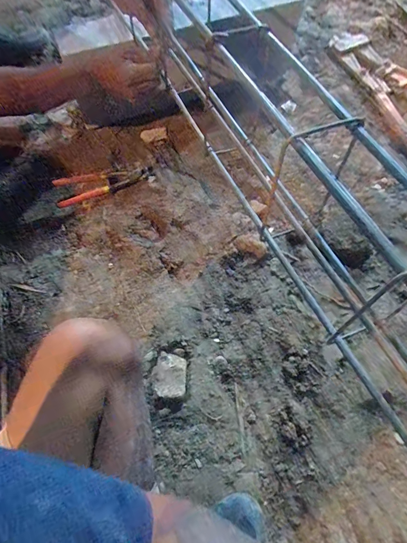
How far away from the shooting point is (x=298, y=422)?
0.588 metres

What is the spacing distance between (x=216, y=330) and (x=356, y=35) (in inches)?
42.19

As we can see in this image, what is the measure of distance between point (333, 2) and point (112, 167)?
1.173 metres

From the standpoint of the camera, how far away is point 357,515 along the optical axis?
1.718ft

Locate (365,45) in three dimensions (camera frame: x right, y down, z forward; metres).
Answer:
(0.520, -0.725, 1.093)

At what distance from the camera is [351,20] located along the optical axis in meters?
1.242

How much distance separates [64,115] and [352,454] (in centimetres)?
100.1

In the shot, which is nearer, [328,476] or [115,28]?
[328,476]

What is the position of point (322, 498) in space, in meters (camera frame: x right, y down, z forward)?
(0.187, 0.357, 0.535)

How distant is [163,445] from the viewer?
565mm

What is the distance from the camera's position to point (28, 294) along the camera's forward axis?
70.5 centimetres

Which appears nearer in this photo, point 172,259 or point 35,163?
point 172,259

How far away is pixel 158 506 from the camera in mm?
253

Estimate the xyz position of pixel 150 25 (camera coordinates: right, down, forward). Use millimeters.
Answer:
(-98, -458, 632)

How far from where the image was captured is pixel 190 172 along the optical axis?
0.870 meters

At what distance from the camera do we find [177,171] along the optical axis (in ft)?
2.896

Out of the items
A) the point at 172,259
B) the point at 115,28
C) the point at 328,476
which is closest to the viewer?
the point at 328,476

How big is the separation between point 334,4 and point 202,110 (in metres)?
0.977

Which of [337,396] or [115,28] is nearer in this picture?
[337,396]

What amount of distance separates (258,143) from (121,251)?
465mm

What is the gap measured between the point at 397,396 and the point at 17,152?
1.088m

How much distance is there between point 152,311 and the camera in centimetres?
67.4

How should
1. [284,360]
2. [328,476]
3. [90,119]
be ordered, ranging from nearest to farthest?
[328,476]
[284,360]
[90,119]
